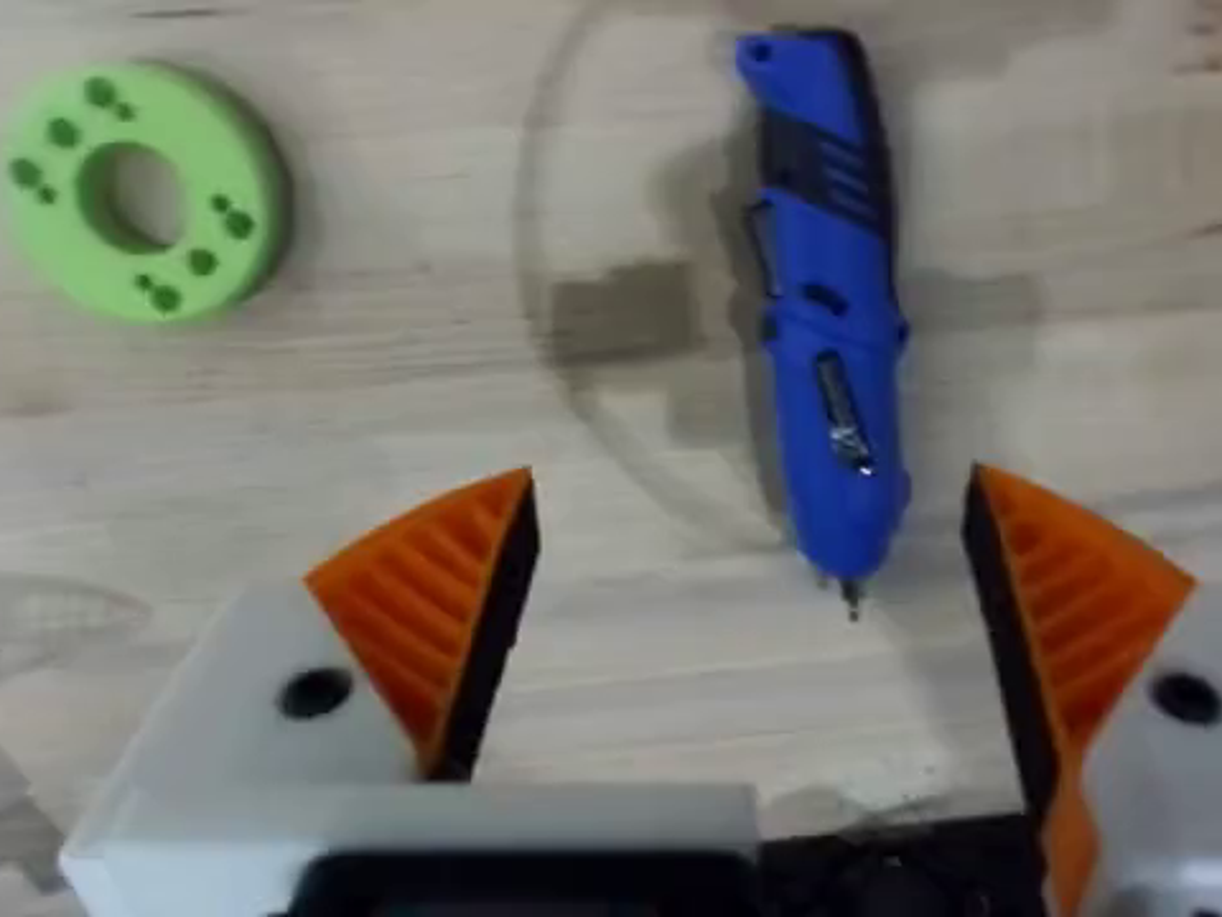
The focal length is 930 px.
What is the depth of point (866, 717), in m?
0.429
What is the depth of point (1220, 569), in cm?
41.5
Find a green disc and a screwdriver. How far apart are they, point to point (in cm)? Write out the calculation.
Green disc: at (143, 189), depth ≈ 33.5 cm
Screwdriver: at (821, 281), depth ≈ 32.5 cm
Gap in the image plane ≈ 24.5 cm
Depth gap = 33.5 − 32.5 = 1.0 cm
Straight-line distance = √(gap in the image plane² + depth gap²) = √(24.5² + 1.0²) = 24.5 cm
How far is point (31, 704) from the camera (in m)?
0.400
